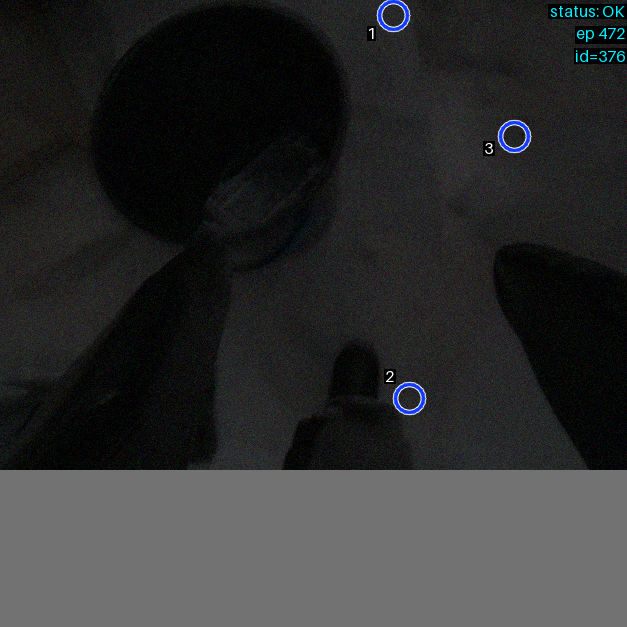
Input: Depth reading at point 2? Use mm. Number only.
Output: 611
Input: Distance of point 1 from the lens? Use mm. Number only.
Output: 704
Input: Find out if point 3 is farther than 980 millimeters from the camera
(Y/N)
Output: N.
